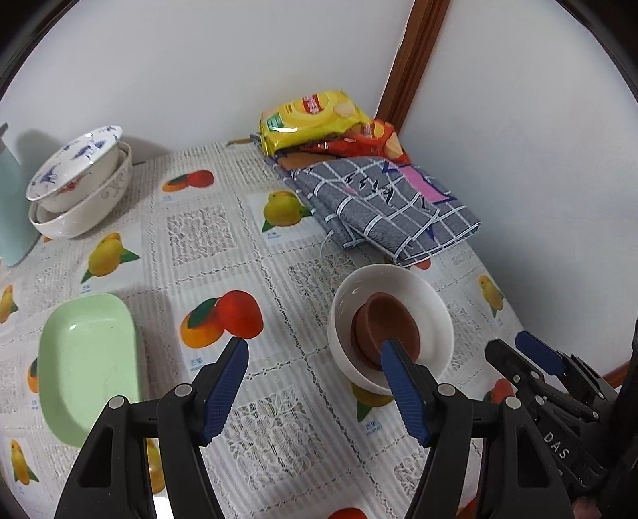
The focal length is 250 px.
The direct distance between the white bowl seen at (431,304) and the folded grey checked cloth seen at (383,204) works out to 16.6 cm.
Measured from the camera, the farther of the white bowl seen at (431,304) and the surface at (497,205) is the surface at (497,205).
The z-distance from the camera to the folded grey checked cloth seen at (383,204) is 33.4 cm.
